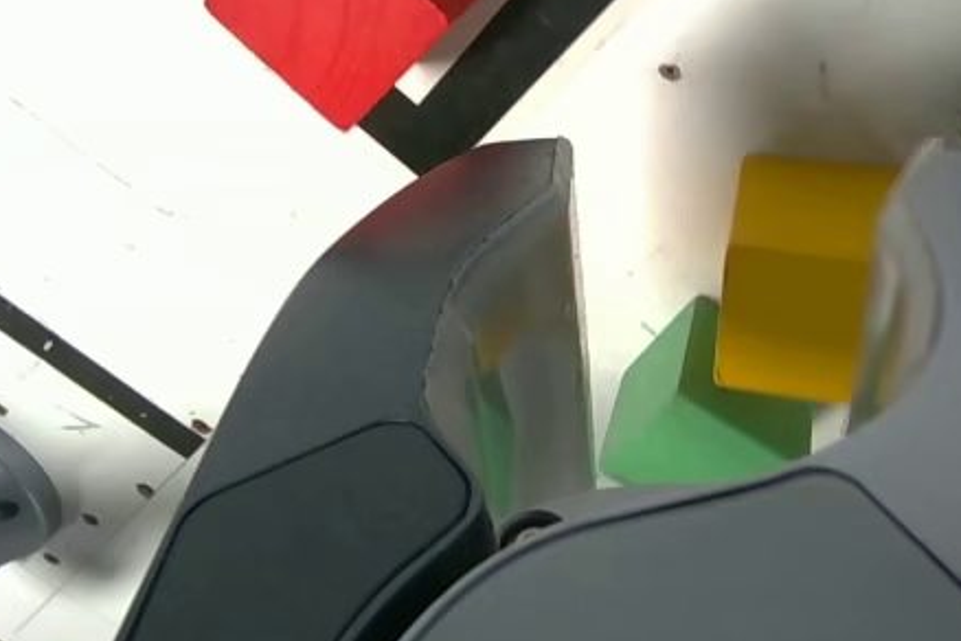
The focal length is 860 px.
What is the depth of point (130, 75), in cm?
24.4
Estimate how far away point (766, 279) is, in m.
0.18
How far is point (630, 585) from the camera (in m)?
0.06
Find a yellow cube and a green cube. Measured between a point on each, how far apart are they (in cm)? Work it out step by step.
Yellow cube: at (806, 214), depth ≈ 18.8 cm
Green cube: at (681, 429), depth ≈ 20.7 cm
Offset across the image ≈ 5.7 cm
Depth offset = 20.7 − 18.8 = 1.9 cm
Straight-line distance = √(offset across the image² + depth offset²) = √(5.7² + 1.9²) = 6.0 cm
